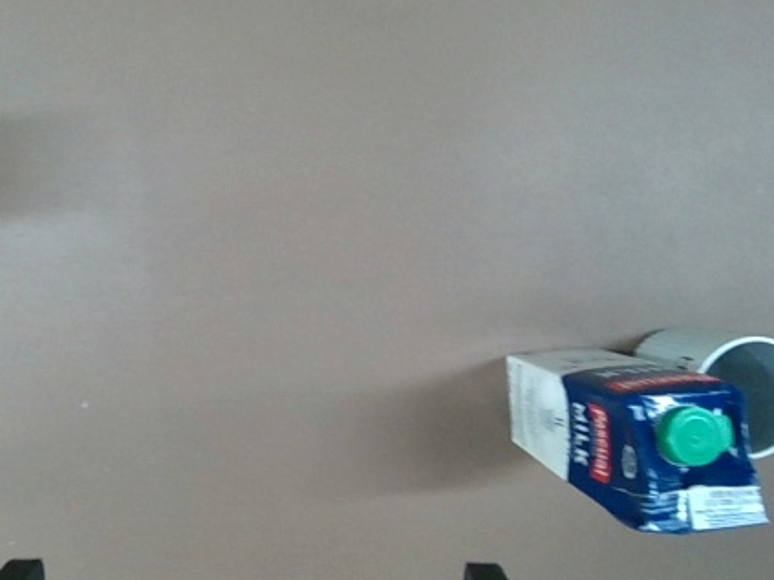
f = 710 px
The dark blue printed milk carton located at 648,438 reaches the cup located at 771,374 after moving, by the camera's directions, 0.152 metres to the right, 0.027 metres up and 0.129 metres forward.
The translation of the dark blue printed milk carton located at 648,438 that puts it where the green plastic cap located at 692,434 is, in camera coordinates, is 0.019 metres to the right, 0.003 metres up and 0.008 metres back.
